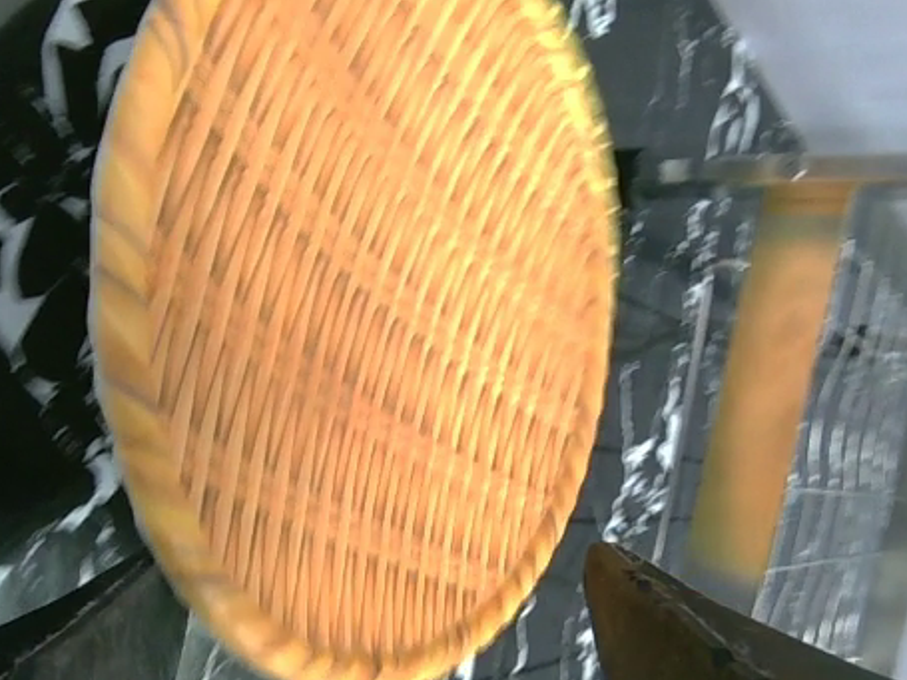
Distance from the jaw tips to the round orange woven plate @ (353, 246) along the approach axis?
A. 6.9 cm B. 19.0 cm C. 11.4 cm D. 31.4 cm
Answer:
A. 6.9 cm
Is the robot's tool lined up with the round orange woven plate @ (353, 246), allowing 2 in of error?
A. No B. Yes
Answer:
B. Yes
